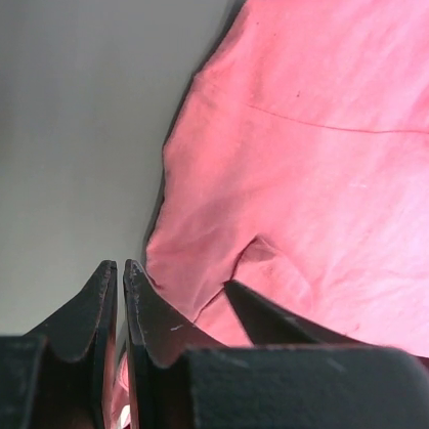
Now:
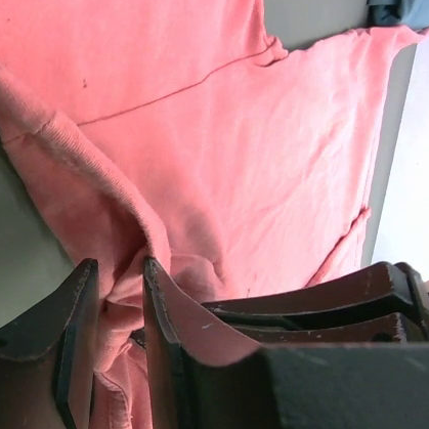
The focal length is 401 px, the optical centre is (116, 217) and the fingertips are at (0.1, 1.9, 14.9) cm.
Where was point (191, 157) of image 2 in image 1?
[342, 181]
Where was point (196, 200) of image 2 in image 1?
[330, 218]
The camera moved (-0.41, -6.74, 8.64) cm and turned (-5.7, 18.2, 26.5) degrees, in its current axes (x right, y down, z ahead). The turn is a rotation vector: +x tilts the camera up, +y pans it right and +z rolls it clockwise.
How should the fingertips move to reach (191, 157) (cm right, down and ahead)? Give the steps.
Same point in image 1: (342, 181)
Lens distortion: small
Corrected for the turn = (342, 181) rotated by (5.7, -18.2, -26.5) degrees = (159, 85)
Disparity in y = 85 − 157 = -72 px
Pixels from centre = 85 − 217 = -132 px
Depth = (focal length × move down − pixels from centre × move ahead) ÷ disparity = (401 × (-6.74) − (-132) × 8.64) ÷ (-72) = (-2702.74 − (-1140.48)) ÷ (-72) = -1562.26 ÷ (-72) = 21.7 cm
Right of the camera = (x − centre x) × depth ÷ focal length = (191 − 116) × 21.7 ÷ 401 = 4.1 cm
Down from the camera = (y − centre y) × depth ÷ focal length = (157 − 217) × 21.7 ÷ 401 = -3.2 cm
From the fingertips = (right, down, depth) − fingertips = (4.1, -3.2, 21.7) − (0.1, 1.9, 14.9) = (4.0, -5.1, 6.8) cm
Is that point where the fingertips would close? no
